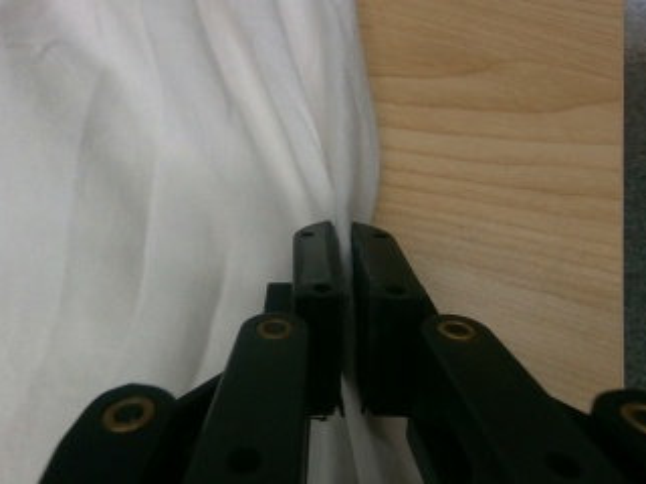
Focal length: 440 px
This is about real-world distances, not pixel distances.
> distance the point at (x=301, y=212) and the point at (x=219, y=345)
About 3.8 cm
> Depth to the point at (x=219, y=345), please.
About 9.4 cm
> how far apart the point at (x=311, y=85) and the point at (x=616, y=198)
About 9.6 cm
> which of the point at (x=301, y=212) and the point at (x=457, y=164) does the camera see from farther away
The point at (x=457, y=164)
> I'd like the distance from the camera to the point at (x=616, y=198).
About 13.3 cm
> Give me the depth of the point at (x=311, y=85).
About 13.5 cm
> How far into the scene is the point at (x=382, y=444), counting from the camera?
About 8.6 cm
> how far between the point at (x=382, y=444) and the point at (x=457, y=164)
About 8.4 cm
